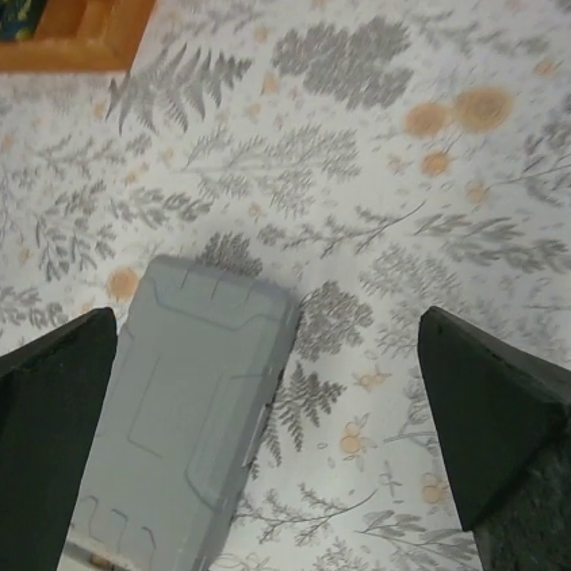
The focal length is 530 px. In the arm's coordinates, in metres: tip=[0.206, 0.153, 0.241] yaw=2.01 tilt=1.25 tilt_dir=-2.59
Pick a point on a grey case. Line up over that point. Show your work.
Grey case: at (206, 336)
Going straight down, the gripper lands at: (384, 395)
Error right in the image ≈ -0.108 m
Error up in the image ≈ 0.038 m
Image right, in the arm's axes = (cos(yaw), sin(yaw)) = (cos(2.01), sin(2.01)) = (-0.425, 0.905)
Image up, in the arm's axes = (-sin(yaw), cos(yaw)) = (-0.905, -0.425)
Move = error right × image right + error up × image up = -0.108 × (-0.425, 0.905) + 0.038 × (-0.905, -0.425) = (0.012, -0.114) m
Goal = tip + move = (0.206, 0.153) + (0.012, -0.114) = (0.218, 0.039) m
Length of the move = √(0.012² + (-0.114)²) = 0.115 m
Lined up already (within 0.02 m)? 0.115 ≥ 0.02, so no
